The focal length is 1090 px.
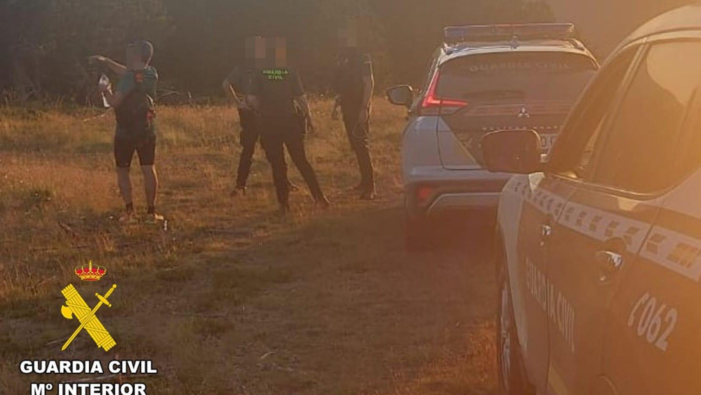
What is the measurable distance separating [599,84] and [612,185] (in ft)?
2.29

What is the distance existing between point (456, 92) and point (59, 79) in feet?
115

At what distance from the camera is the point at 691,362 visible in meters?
1.91

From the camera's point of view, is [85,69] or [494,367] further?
[85,69]

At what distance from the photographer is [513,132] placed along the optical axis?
4055 millimetres

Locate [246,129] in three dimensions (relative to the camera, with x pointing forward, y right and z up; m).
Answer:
(11.42, -1.09, 0.71)

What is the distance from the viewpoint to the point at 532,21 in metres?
49.1

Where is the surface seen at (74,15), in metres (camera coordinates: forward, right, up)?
(38.88, -9.88, 6.50)

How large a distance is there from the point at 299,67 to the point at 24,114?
20.5 meters

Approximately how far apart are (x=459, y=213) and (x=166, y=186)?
5865 mm

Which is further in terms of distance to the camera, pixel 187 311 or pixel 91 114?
pixel 91 114

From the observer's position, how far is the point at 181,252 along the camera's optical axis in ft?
27.6

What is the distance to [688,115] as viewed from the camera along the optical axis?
2525 mm

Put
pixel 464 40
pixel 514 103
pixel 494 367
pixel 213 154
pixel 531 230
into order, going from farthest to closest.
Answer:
pixel 213 154
pixel 464 40
pixel 514 103
pixel 494 367
pixel 531 230

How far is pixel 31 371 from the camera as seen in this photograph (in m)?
5.39

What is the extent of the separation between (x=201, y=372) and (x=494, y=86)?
11.0 ft

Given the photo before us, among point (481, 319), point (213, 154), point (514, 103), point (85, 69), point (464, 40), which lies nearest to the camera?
point (481, 319)

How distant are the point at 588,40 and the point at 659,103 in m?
21.4

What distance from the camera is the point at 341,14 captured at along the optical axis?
137ft

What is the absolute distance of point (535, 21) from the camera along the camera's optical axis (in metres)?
48.4

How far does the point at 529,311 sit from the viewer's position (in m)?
3.67

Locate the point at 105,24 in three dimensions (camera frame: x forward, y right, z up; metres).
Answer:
(39.12, -8.81, 6.22)

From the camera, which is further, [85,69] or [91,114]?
[85,69]
